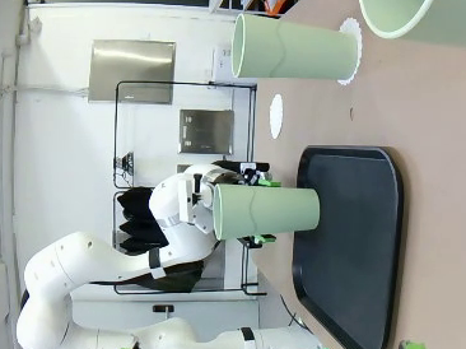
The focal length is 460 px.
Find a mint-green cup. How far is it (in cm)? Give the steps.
Pixel: (245, 212)
Endpoints: (213, 212), (318, 212)
Apparent span = 318 - 213 = 105 px
Physical span ~ 16.6 cm
Distance = focal length * physical span / apparent span = 460 * 16.6 / 105 = 72.7 cm
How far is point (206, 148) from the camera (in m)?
4.361
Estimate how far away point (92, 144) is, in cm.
406.0
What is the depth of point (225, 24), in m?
4.176
